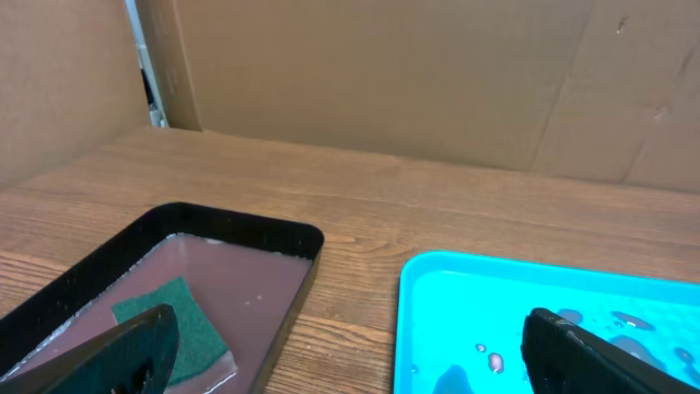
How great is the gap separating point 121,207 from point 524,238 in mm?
494

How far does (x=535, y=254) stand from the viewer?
39.8cm

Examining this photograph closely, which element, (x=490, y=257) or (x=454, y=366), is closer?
(x=454, y=366)

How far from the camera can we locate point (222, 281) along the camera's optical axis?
0.333 metres

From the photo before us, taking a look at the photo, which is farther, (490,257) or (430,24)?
(430,24)

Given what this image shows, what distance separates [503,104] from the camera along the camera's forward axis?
1.775ft

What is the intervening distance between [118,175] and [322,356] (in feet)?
1.379

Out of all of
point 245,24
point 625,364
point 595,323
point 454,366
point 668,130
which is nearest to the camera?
point 625,364

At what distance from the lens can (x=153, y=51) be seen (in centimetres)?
69.5

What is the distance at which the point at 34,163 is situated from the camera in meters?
0.504

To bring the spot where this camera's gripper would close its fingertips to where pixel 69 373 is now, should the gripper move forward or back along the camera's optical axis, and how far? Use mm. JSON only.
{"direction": "back", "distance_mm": 35}

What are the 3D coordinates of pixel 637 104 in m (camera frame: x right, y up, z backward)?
(0.408, 0.134, -0.502)

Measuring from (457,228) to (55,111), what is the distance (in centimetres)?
60.4

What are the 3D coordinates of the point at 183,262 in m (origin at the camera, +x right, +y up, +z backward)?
(-0.168, -0.064, -0.353)

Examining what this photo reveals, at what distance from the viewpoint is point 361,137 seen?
637 mm

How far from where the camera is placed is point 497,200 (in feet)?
1.633

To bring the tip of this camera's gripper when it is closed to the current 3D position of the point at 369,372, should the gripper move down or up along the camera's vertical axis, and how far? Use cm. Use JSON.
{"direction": "down", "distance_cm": 9.6}

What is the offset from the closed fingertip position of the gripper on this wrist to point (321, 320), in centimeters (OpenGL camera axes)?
(-2.5, -7.1, -20.9)

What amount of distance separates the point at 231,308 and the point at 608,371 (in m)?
0.293

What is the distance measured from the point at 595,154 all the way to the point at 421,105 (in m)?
0.281

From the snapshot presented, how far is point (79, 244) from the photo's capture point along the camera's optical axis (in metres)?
0.373

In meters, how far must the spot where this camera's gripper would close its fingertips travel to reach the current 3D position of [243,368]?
0.204

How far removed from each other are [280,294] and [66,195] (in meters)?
0.347

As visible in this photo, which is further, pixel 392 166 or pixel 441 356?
pixel 392 166

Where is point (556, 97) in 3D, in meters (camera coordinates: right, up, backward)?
(0.301, 0.148, -0.519)

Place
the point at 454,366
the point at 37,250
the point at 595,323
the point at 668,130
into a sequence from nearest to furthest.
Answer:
the point at 454,366 < the point at 595,323 < the point at 37,250 < the point at 668,130

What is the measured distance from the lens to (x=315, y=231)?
1.134 feet
